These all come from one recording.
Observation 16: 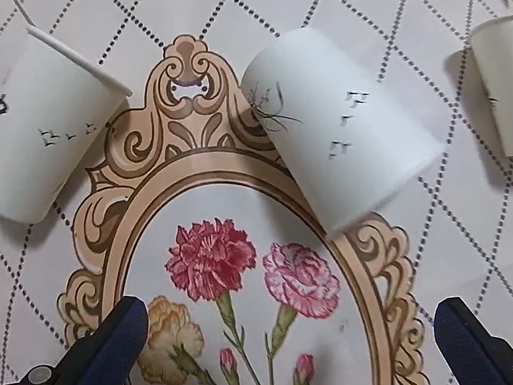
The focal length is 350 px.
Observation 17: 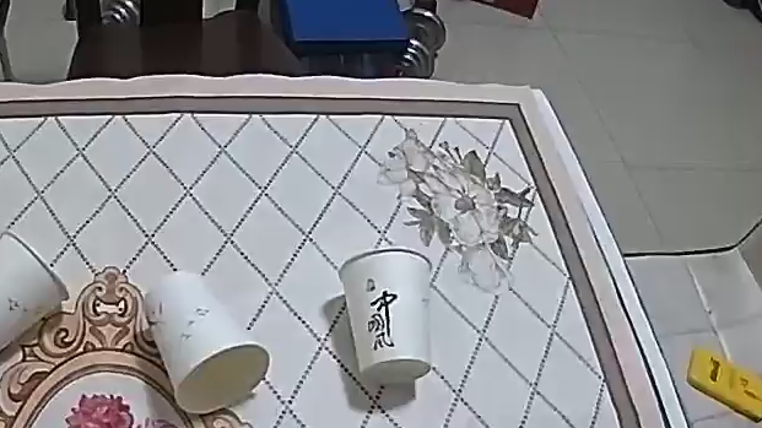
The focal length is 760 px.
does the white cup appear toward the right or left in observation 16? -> right
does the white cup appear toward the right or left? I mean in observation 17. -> left
